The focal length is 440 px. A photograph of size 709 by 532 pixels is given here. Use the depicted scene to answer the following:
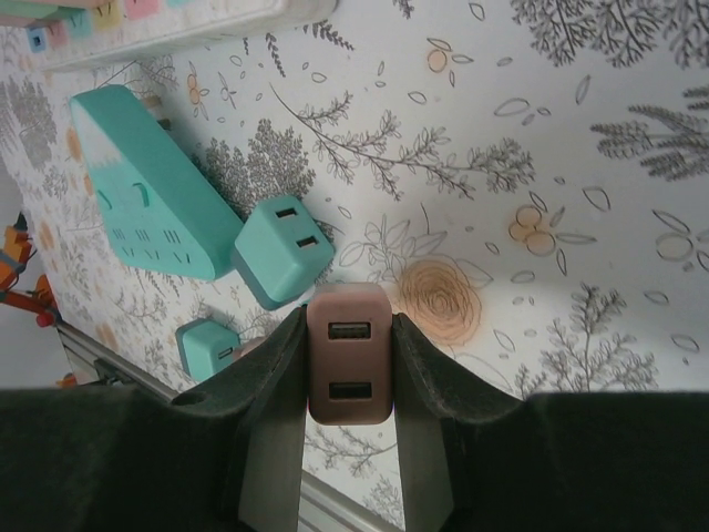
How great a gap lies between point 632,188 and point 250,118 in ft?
0.581

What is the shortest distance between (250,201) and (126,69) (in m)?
0.148

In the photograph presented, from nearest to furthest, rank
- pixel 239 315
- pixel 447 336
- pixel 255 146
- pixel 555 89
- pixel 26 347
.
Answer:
pixel 555 89 → pixel 447 336 → pixel 255 146 → pixel 239 315 → pixel 26 347

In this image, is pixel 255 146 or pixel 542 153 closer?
pixel 542 153

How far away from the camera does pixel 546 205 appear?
14.1 cm

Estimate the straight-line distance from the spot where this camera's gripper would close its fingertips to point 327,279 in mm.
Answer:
78

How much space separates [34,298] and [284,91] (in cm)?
75.0

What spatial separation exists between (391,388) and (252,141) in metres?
0.185

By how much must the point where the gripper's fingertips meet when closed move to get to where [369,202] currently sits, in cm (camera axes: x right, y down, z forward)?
(0.7, -4.6, 4.1)

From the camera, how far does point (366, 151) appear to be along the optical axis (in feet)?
0.601

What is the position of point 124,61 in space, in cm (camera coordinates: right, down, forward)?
(-15.3, -13.3, 28.4)

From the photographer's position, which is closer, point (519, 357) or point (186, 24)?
point (519, 357)

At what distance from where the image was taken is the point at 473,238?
0.163 m

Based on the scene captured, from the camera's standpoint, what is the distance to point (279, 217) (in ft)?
0.693

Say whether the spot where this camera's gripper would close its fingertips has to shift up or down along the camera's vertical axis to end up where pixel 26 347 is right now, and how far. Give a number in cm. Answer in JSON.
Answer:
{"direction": "down", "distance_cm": 12.2}

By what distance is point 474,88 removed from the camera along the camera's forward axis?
0.144 meters

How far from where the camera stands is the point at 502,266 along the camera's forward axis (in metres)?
0.158

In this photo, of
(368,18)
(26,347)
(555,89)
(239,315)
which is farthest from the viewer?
(26,347)

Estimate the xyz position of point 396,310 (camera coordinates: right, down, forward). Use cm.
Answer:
(1.8, 2.1, 20.0)

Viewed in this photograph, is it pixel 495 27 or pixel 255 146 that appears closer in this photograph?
pixel 495 27

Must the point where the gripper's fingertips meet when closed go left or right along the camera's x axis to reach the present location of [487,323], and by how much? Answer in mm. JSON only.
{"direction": "right", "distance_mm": 53}

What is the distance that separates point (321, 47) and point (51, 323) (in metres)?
0.797

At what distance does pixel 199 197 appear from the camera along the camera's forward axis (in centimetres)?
24.5

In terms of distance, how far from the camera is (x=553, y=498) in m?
0.031

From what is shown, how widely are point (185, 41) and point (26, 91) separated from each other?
0.380 m

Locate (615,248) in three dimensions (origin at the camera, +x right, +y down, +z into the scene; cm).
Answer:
(7.9, -0.5, 13.1)

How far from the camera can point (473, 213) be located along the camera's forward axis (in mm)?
159
